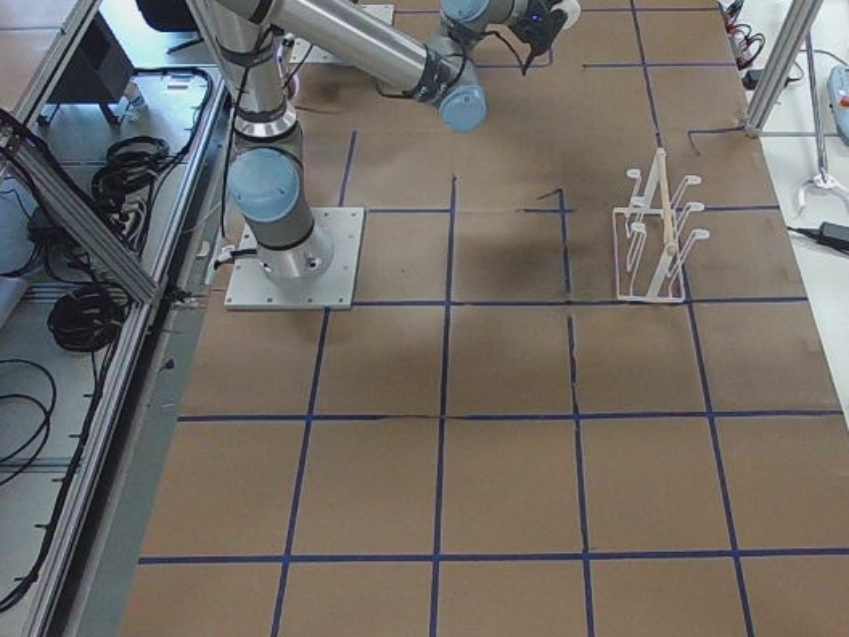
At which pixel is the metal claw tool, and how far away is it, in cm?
(822, 180), 140.8 cm
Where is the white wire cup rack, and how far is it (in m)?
(650, 250), 1.229 m
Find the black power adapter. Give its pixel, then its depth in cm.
(835, 234), 133.3 cm
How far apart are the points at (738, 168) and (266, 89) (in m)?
1.000
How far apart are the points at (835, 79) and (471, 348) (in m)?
1.247
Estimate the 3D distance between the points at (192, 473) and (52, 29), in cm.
135.8
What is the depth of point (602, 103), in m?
1.463
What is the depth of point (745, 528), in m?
0.959
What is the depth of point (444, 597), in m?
0.917
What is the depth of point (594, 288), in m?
1.192
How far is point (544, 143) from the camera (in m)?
1.401
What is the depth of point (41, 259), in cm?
203.8
